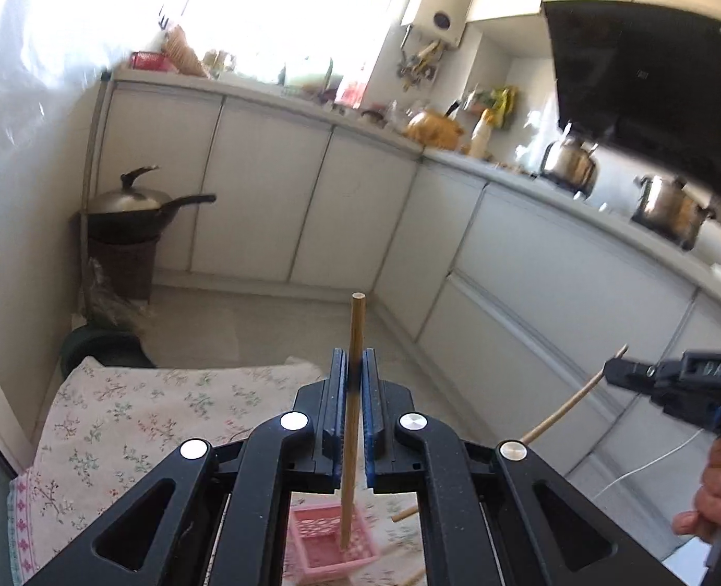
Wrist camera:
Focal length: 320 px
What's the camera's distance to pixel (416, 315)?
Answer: 48.4 in
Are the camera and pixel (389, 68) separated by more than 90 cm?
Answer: yep
